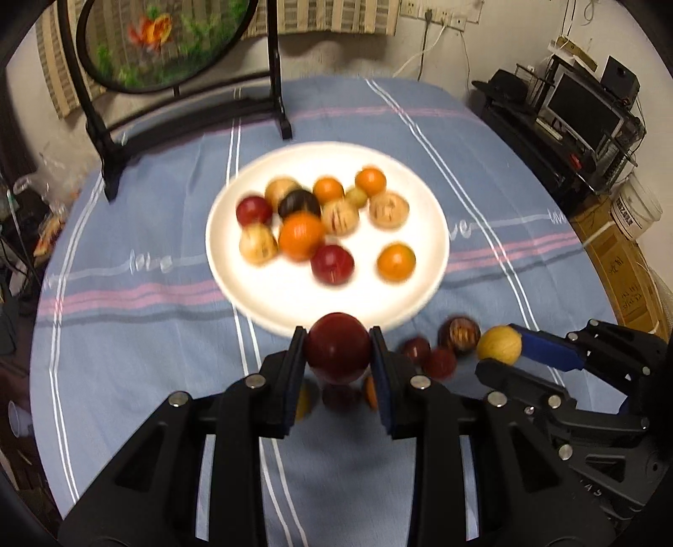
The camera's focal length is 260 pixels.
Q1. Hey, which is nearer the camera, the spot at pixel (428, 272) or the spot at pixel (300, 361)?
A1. spot at pixel (300, 361)

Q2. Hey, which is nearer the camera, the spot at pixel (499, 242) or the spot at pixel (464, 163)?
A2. spot at pixel (499, 242)

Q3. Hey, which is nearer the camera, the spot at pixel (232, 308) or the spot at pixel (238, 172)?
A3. spot at pixel (232, 308)

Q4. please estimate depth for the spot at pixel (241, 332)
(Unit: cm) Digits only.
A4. 22.7

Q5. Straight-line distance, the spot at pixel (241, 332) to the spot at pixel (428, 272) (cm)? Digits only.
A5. 18.8

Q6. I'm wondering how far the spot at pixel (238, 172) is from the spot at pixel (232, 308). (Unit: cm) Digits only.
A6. 20.7

